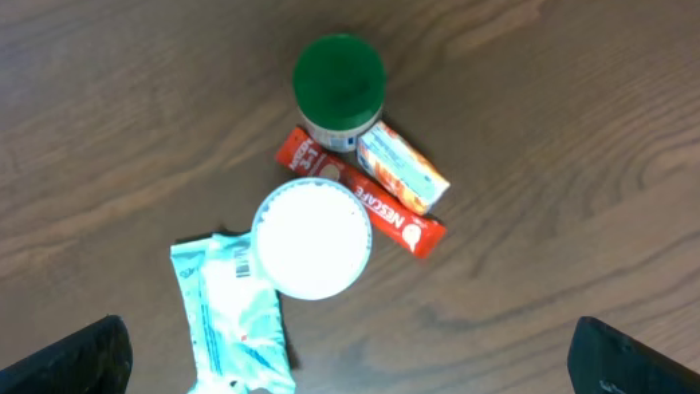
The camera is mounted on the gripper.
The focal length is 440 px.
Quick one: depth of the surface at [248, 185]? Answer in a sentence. The scene depth at the surface at [248, 185] is 378 mm.
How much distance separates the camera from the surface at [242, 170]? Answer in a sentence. Measured from the camera, the surface at [242, 170] is 381 mm away.
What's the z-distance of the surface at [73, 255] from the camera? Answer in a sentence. From where the picture was taken, the surface at [73, 255] is about 371 mm away.
